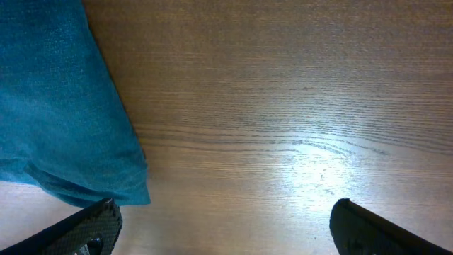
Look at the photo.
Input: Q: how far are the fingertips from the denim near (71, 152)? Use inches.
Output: ~7.3 inches
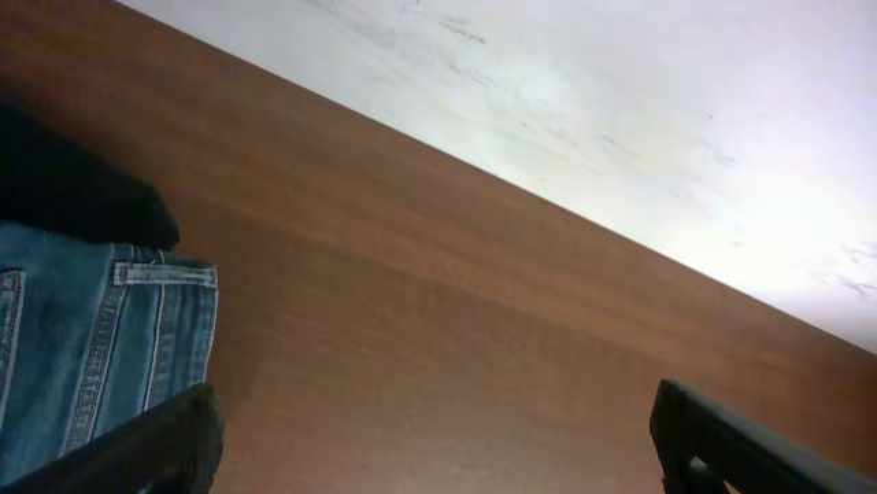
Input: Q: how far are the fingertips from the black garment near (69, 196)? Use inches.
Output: ~13.6 inches
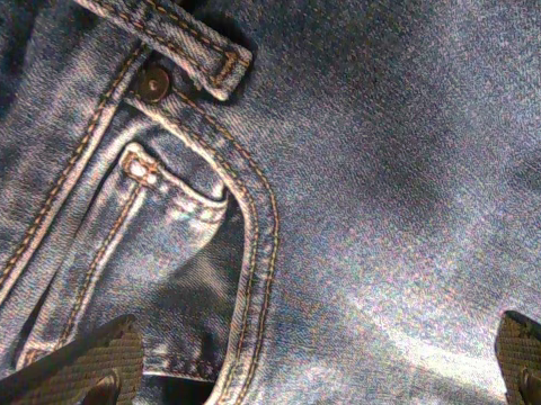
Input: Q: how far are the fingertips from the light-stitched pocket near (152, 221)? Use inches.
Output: ~3.0 inches
